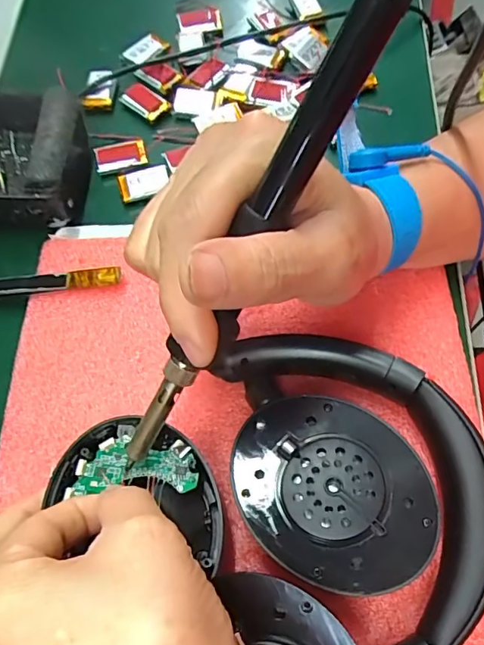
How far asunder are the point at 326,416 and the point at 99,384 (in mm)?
118

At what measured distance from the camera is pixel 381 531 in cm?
17.8

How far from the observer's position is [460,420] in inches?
7.92

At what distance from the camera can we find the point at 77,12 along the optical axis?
90.2 cm

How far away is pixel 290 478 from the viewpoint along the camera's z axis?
0.631 ft

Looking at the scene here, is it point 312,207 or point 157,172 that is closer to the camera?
point 312,207

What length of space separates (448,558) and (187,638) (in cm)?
11.4

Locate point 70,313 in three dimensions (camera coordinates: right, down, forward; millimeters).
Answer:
(-91, -1, 278)

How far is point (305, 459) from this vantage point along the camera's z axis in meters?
0.20

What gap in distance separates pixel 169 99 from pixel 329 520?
303 millimetres

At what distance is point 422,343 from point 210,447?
0.12 meters

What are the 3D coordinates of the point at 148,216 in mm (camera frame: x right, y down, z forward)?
(-32, -35, 188)

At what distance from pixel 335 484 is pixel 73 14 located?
0.94m

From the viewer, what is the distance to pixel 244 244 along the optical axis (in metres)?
0.15

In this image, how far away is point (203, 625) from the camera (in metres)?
0.12

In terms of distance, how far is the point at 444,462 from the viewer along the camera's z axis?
198 mm

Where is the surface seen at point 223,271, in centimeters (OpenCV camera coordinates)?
(-0.5, -1.3, 14.3)

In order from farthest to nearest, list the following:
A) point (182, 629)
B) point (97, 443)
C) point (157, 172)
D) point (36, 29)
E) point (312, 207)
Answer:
point (36, 29), point (157, 172), point (97, 443), point (312, 207), point (182, 629)

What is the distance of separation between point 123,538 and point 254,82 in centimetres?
31.8

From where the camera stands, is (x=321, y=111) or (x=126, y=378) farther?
(x=126, y=378)

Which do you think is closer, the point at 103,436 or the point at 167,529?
the point at 167,529

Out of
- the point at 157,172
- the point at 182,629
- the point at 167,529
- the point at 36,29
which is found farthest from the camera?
the point at 36,29

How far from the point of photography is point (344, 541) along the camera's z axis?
178 mm
